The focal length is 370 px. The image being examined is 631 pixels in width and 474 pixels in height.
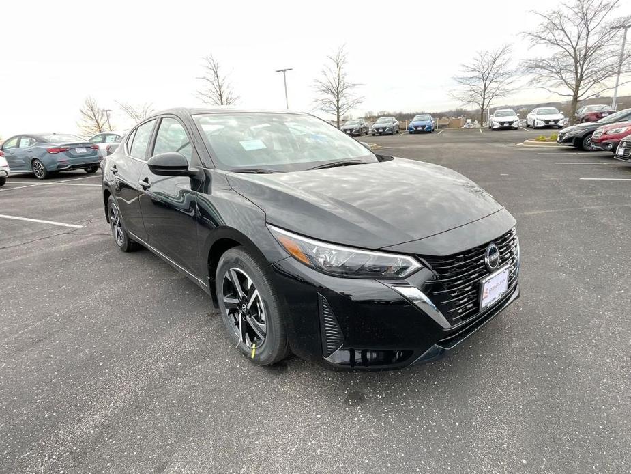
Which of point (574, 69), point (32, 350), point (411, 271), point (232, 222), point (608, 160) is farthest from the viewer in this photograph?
point (574, 69)

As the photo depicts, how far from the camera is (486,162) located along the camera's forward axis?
11.2m

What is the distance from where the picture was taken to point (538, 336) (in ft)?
8.14

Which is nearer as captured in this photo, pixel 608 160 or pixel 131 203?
pixel 131 203

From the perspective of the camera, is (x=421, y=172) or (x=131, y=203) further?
(x=131, y=203)

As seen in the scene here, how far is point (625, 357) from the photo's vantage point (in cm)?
224

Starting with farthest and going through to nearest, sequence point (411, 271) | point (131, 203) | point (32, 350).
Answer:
point (131, 203) > point (32, 350) > point (411, 271)

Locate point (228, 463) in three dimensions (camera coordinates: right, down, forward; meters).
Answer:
(-0.39, 1.03, 1.66)

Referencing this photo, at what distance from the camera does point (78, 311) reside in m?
3.10

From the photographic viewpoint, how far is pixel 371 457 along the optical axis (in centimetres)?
167

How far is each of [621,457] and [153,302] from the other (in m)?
3.22

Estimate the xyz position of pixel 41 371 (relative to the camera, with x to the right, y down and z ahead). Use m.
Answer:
(-1.76, 0.86, 2.34)

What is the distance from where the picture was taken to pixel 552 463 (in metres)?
1.60

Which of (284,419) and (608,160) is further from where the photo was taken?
(608,160)

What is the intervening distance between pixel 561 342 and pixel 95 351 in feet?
10.3

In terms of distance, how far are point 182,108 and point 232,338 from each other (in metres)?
1.95

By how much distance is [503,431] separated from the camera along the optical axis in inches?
69.9

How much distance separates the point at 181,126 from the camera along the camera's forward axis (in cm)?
291

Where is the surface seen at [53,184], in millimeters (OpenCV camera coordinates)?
(-7749, -1564, 10805)

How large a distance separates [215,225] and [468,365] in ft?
5.81

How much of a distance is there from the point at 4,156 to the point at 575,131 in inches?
739

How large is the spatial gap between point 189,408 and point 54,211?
692cm

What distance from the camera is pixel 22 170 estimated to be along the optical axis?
40.0 feet
